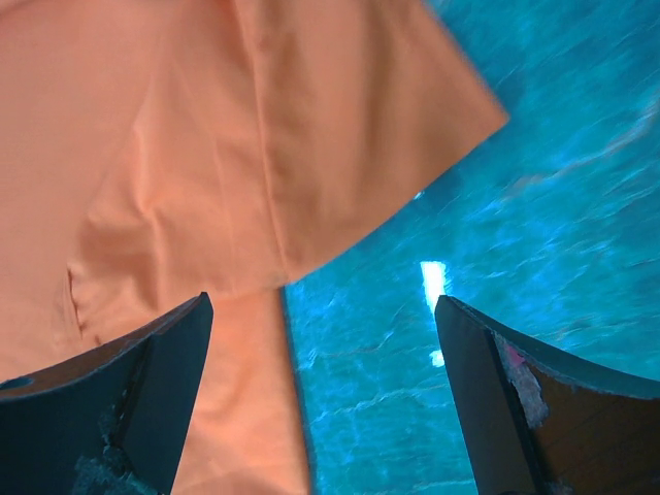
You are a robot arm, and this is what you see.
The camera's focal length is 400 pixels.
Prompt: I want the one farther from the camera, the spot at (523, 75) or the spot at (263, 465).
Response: the spot at (263, 465)

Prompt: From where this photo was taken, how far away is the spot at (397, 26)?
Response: 7.5 inches

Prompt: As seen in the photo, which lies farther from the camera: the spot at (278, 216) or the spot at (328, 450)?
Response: the spot at (328, 450)

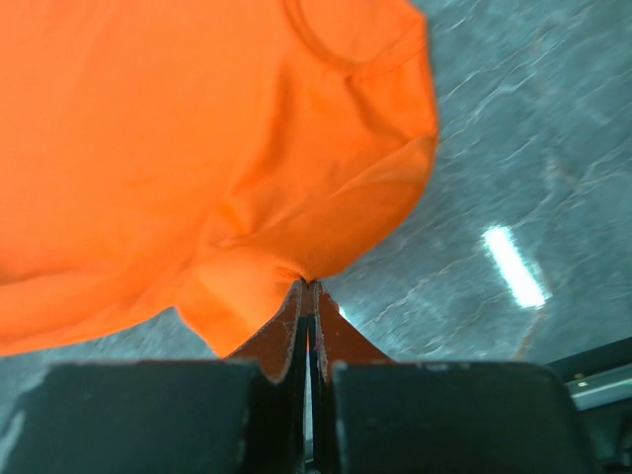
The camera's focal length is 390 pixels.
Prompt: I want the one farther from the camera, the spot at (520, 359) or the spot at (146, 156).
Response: the spot at (146, 156)

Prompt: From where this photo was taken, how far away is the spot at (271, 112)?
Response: 11.9 inches

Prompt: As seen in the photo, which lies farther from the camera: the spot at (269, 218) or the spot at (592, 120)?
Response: the spot at (269, 218)

